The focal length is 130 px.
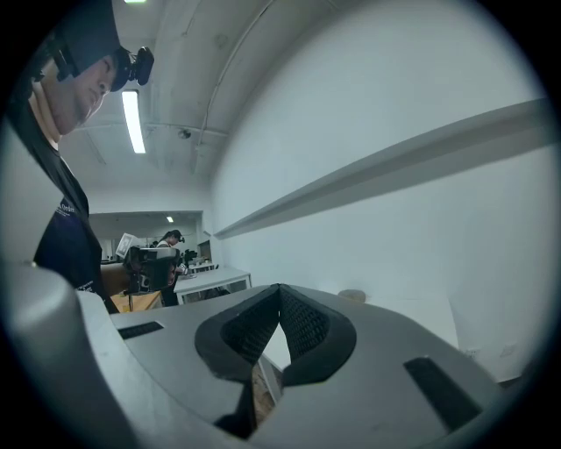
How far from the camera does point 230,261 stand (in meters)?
2.70

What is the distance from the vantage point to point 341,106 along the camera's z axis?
22.84 inches

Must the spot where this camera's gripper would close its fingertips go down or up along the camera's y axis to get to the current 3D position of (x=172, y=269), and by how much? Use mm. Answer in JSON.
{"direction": "down", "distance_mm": 63}

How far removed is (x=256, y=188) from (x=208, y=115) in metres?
1.70

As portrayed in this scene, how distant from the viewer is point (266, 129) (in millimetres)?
1155

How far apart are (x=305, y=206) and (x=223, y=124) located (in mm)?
2200

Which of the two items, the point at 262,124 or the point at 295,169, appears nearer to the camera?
the point at 295,169

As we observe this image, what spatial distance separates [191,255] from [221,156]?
17.845 feet

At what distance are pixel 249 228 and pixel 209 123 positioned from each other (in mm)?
1973

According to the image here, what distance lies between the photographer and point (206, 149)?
2.44 m

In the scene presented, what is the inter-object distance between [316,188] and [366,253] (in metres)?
0.55

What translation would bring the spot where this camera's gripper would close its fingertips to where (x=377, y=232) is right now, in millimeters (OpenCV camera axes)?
(560, 9, 552)

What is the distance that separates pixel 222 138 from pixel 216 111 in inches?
25.69

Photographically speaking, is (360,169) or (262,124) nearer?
(360,169)

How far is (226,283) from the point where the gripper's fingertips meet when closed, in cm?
195.6

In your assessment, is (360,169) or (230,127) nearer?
(360,169)

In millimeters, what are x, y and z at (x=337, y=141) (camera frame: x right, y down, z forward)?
(314, -448, 639)

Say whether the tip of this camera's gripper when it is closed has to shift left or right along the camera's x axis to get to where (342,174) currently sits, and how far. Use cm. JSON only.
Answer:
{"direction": "right", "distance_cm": 37.6}

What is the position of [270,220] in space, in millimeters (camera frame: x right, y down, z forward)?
(-116, -16, 1479)

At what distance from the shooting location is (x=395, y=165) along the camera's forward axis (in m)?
0.55

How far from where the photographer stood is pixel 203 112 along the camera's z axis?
1.73 m

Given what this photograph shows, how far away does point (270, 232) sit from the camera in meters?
1.49

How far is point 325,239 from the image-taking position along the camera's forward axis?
0.94 metres

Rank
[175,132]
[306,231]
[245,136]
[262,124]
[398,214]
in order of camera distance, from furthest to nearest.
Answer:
[175,132], [245,136], [262,124], [306,231], [398,214]

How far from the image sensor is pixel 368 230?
700mm

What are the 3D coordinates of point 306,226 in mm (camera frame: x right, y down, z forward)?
(212, 39, 1081)

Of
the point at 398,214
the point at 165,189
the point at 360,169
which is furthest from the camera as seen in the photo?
the point at 165,189
